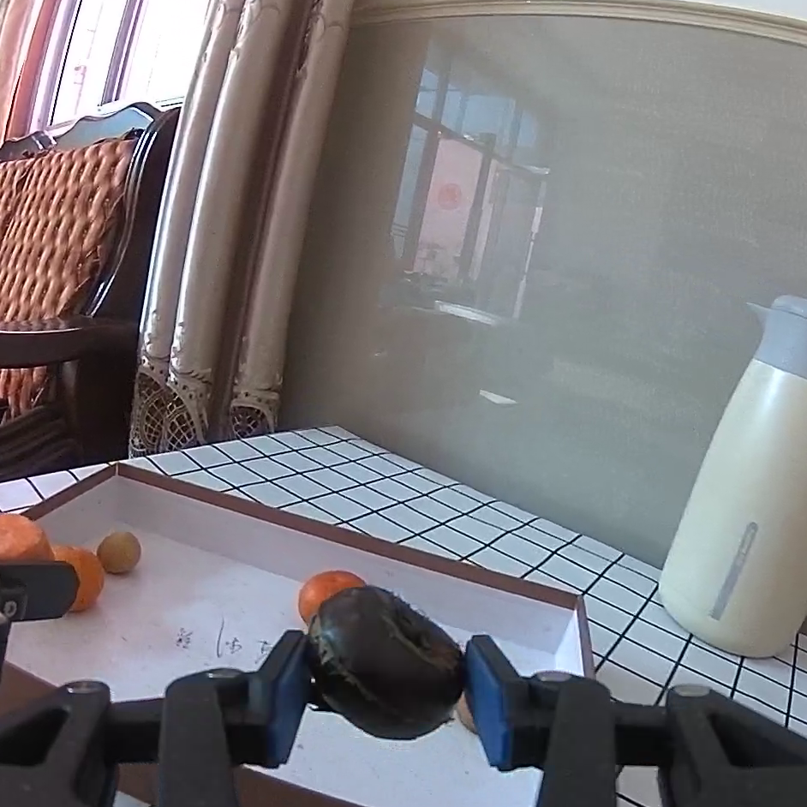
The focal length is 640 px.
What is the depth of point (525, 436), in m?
0.665
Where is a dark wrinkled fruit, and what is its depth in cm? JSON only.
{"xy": [386, 660], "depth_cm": 12.8}
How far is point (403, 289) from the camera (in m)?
0.728
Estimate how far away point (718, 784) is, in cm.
6.1
